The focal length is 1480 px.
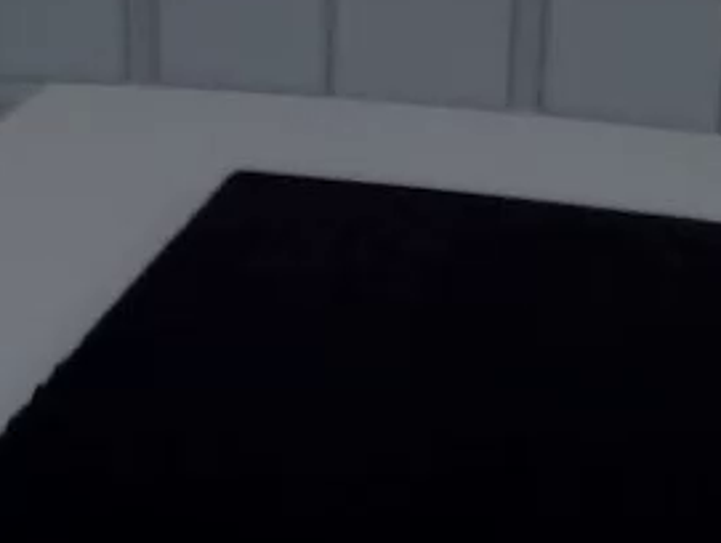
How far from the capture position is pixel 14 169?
960mm

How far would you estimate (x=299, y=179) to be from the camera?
90.2 cm

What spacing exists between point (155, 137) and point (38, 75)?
289.4 centimetres

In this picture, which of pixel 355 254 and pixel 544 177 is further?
pixel 544 177

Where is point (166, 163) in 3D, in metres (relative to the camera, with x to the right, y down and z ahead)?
(-0.130, -0.073, 0.978)

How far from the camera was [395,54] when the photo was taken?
3621 millimetres

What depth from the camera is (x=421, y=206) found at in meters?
0.869

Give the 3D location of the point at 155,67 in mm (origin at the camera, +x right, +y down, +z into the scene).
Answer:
(-527, -530, 3743)

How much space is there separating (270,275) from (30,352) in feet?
0.445

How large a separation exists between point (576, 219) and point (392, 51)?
280.8 cm

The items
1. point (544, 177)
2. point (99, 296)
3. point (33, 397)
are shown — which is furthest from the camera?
point (544, 177)

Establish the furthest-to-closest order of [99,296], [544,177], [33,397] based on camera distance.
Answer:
[544,177]
[99,296]
[33,397]

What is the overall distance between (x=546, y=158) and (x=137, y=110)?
31.3 cm

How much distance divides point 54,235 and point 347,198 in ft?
0.574

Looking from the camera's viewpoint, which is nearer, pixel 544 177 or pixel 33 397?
pixel 33 397

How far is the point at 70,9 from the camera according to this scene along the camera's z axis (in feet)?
12.220

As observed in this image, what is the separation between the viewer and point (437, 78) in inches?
142.74

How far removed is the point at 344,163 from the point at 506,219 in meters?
0.164

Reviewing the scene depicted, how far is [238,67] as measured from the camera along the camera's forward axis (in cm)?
370.9

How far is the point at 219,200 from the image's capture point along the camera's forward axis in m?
0.863

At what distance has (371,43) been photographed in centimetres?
362.1

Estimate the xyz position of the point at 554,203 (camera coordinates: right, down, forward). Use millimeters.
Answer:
(118, -42, 885)
